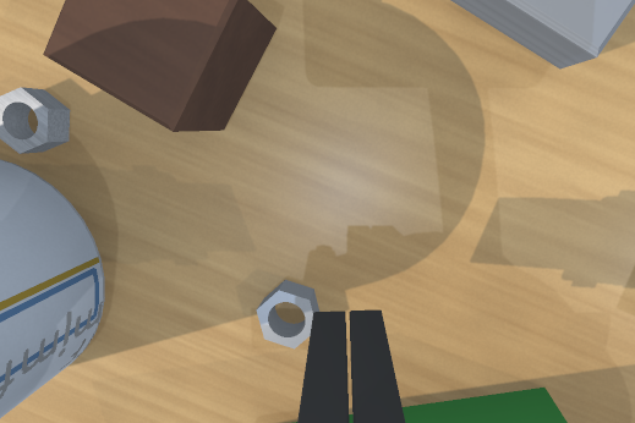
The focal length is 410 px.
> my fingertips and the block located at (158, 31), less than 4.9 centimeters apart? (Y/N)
N
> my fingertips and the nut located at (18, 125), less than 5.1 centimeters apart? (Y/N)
N
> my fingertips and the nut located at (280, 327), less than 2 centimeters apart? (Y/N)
N
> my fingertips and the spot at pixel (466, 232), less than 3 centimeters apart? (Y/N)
N
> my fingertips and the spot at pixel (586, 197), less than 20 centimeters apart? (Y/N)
Y
